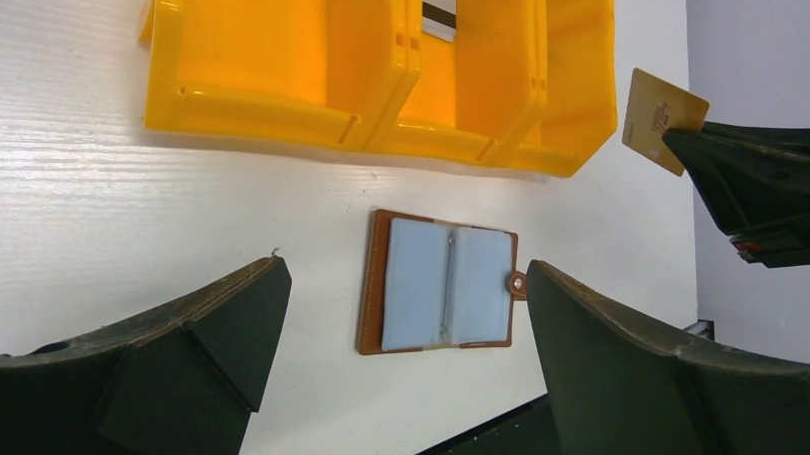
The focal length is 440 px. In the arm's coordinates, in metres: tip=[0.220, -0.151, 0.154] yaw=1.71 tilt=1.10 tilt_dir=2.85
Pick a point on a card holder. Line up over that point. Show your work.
Card holder: at (444, 283)
Spot straight below the gripper: (260, 255)
Error right in the image ≈ 0.147 m
Error up in the image ≈ -0.025 m
Image right, in the arm's axes = (cos(yaw), sin(yaw)) = (cos(1.71), sin(1.71)) = (-0.139, 0.990)
Image up, in the arm's axes = (-sin(yaw), cos(yaw)) = (-0.990, -0.139)
Move = error right · image right + error up · image up = 0.147 · (-0.139, 0.990) + (-0.025) · (-0.990, -0.139) = (0.004, 0.149) m
New position = tip + move = (0.220, -0.151) + (0.004, 0.149) = (0.224, -0.002) m
Length of the move = √(0.004² + 0.149²) = 0.149 m
Lined up before moving (within 0.02 m)? 0.149 ≥ 0.02, so no
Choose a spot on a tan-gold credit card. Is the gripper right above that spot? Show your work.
Tan-gold credit card: at (663, 107)
Spot straight below the gripper: (260, 255)
Error right in the image ≈ 0.223 m
Error up in the image ≈ 0.101 m
Image right, in the arm's axes = (cos(yaw), sin(yaw)) = (cos(1.71), sin(1.71)) = (-0.139, 0.990)
Image up, in the arm's axes = (-sin(yaw), cos(yaw)) = (-0.990, -0.139)
Move = error right · image right + error up · image up = 0.223 · (-0.139, 0.990) + 0.101 · (-0.990, -0.139) = (-0.131, 0.207) m
New position = tip + move = (0.220, -0.151) + (-0.131, 0.207) = (0.089, 0.056) m
Length of the move = √((-0.131)² + 0.207²) = 0.245 m
Lined up (within 0.02 m)? 0.245 ≥ 0.02, so no
